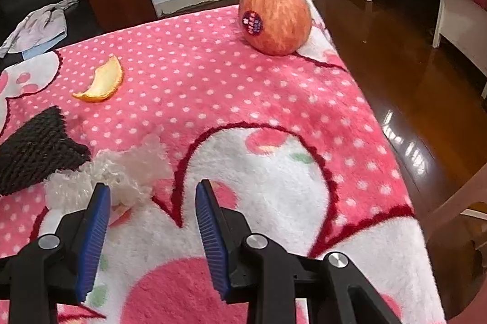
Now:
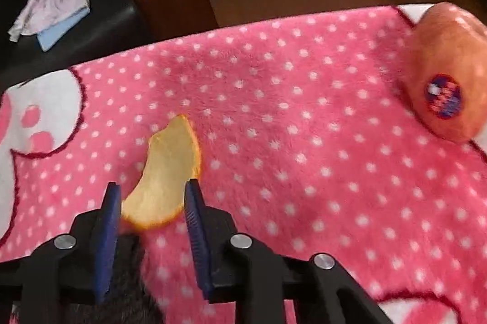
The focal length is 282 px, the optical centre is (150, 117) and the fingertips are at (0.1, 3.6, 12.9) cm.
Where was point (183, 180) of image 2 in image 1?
[111, 84]
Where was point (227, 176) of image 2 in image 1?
[135, 83]
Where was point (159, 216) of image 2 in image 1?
[94, 96]
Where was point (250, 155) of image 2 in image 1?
[148, 73]
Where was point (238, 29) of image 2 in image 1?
[154, 22]
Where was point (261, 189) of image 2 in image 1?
[153, 85]
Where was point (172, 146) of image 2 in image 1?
[107, 71]
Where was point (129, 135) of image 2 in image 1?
[86, 75]
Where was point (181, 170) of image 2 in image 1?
[111, 79]
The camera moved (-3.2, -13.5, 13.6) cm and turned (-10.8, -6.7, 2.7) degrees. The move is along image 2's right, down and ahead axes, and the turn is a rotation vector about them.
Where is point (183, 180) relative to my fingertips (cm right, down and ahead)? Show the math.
In image 1: (111, 84)
Lens distortion: small
Corrected for the turn = (111, 84) rotated by (10.8, 6.7, -2.7) degrees = (141, 30)
Shift in y = 30 − 180 = -150 px
Pixels from centre = 30 − 117 = -87 px
Depth = (focal length × move down − pixels from centre × move ahead) ÷ shift = (282 × (-13.5) − (-87) × 13.6) ÷ (-150) = (-3807 − (-1183.2)) ÷ (-150) = -2623.8 ÷ (-150) = 17.5 cm
Right of the camera = (x − centre x) × depth ÷ focal length = (183 − 150) × 17.5 ÷ 282 = 2.0 cm
Down from the camera = (y − centre y) × depth ÷ focal length = (180 − 117) × 17.5 ÷ 282 = 3.9 cm
Offset = (right, down, depth) − fingertips = (2.0, 3.9, 17.5) − (0.1, 3.6, 12.9) = (1.9, 0.3, 4.6) cm
Would the fingertips close on that exact spot? no
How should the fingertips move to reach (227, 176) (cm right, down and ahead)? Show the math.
In image 1: (135, 83)
Lens distortion: small
Corrected for the turn = (135, 83) rotated by (10.8, 6.7, -2.7) degrees = (165, 27)
Shift in y = 27 − 176 = -149 px
Pixels from centre = 27 − 117 = -90 px
Depth = (focal length × move down − pixels from centre × move ahead) ÷ shift = (282 × (-13.5) − (-90) × 13.6) ÷ (-149) = (-3807 − (-1224)) ÷ (-149) = -2583 ÷ (-149) = 17.3 cm
Right of the camera ≈ 5.0 cm
Down from the camera ≈ 3.8 cm
Offset = (right, down, depth) − fingertips = (5.0, 3.8, 17.3) − (0.1, 3.6, 12.9) = (4.9, 0.2, 4.4) cm
Would the fingertips close on that exact spot? no
